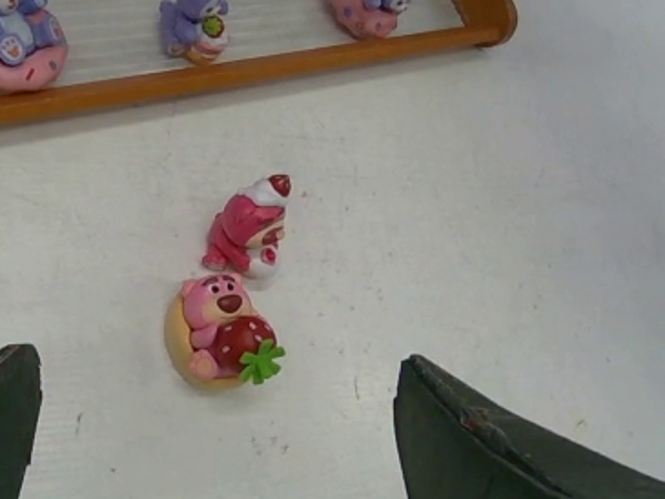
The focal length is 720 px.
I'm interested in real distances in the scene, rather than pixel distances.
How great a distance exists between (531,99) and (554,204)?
0.097 m

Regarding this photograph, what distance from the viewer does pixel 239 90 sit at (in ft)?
1.541

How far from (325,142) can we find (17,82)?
20.5 centimetres

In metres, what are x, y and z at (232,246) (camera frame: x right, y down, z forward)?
(-0.056, -0.001, 0.392)

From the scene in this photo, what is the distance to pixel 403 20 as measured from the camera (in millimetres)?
579

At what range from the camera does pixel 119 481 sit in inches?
13.30

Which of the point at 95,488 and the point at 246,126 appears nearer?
the point at 95,488

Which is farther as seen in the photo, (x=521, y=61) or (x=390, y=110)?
(x=521, y=61)

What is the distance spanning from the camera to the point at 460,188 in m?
0.537

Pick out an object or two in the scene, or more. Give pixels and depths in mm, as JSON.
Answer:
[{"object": "pink bear", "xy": [221, 332], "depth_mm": 351}]

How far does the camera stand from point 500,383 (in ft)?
1.595

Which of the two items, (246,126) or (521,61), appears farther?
(521,61)

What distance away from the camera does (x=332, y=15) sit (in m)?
0.539

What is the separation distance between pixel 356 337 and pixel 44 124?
0.727 ft

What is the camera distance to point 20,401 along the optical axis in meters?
0.130

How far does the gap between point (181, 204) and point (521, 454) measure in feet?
1.131

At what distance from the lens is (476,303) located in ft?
1.650

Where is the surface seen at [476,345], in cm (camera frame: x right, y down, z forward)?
(9.4, 6.4, 48.8)
